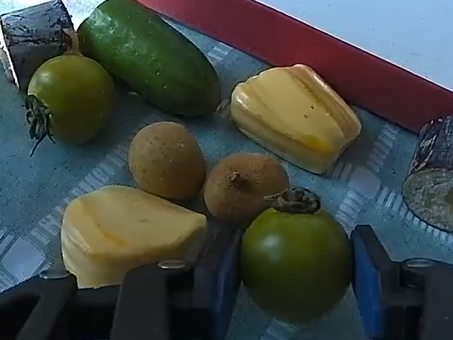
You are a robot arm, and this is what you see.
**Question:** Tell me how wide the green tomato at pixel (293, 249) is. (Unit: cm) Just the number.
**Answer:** 2.9

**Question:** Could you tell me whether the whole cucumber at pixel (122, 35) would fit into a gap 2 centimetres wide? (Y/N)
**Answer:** N

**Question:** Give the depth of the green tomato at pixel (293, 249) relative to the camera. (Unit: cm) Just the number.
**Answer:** 12.7

